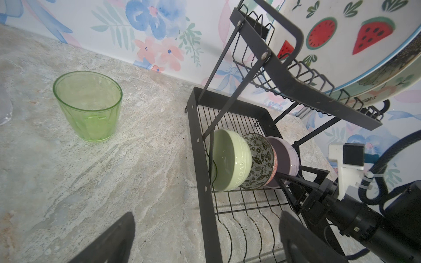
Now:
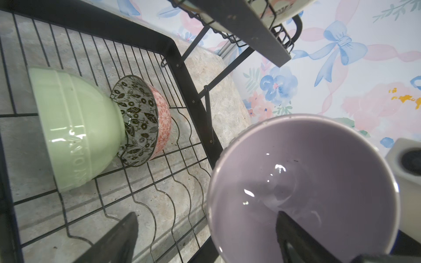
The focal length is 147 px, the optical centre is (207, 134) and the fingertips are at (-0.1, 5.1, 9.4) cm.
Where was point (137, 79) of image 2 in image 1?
[256, 135]
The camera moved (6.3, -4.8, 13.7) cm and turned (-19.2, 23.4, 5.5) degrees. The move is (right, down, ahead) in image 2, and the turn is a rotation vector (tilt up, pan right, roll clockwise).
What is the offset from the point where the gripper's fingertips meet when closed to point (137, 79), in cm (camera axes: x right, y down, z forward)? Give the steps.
Match in image 1: (256, 135)
Lens distortion: small
With the camera's turn undone = (256, 135) rotated by (19.2, -23.4, -5.5) degrees = (192, 83)
Shift in x = 192 − 137 = 55 px
Pixels from centre = 192 − 207 = -15 px
Depth = (focal length × move right − pixels from centre × move ahead) / shift = (147 × 6.3 − (-15) × 13.7) / 55 = (926.1 − (-205.5)) / 55 = 1131.6 / 55 = 20.6 cm
Right of the camera ≈ -9.7 cm
Down from the camera ≈ -7.2 cm
From the fingertips = (right, down, depth) − fingertips = (-9.7, -7.2, 20.6) − (-0.1, 5.1, 9.4) = (-9.6, -12.3, 11.2) cm
Is that point where the fingertips would close? no
